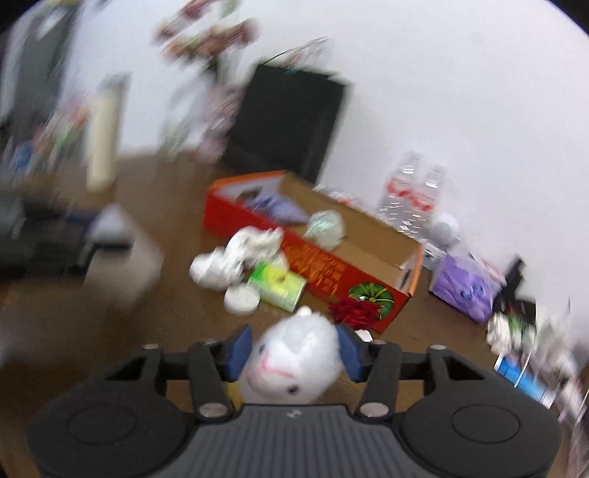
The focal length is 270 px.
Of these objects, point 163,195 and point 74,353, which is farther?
point 163,195

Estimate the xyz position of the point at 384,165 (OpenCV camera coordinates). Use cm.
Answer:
(22.1, -24.8, 62.4)

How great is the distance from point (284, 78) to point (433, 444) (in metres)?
0.710

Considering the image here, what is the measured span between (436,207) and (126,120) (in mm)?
1424

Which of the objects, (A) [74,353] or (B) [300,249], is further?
(B) [300,249]

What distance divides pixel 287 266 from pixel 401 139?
45.6 cm

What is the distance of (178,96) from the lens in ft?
2.791

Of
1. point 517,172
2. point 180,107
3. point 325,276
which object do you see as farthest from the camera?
point 180,107

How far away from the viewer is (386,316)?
32.6 cm

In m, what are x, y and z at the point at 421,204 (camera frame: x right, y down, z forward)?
(0.282, -0.136, 0.559)

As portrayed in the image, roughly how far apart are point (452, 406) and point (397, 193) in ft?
1.961

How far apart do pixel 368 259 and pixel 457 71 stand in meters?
0.513

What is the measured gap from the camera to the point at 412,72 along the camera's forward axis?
0.496 m

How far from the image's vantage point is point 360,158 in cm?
64.7

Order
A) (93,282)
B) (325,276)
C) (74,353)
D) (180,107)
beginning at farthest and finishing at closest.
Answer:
(180,107)
(325,276)
(93,282)
(74,353)

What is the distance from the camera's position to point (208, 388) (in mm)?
65

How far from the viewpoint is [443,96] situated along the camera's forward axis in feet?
1.587

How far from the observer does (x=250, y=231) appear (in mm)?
351

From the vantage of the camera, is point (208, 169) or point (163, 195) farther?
point (208, 169)

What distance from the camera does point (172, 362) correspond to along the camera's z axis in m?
0.083

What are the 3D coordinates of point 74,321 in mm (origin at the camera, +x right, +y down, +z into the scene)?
(-223, 58, 206)

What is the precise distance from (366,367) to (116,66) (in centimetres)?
178.6

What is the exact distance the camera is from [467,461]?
34 millimetres
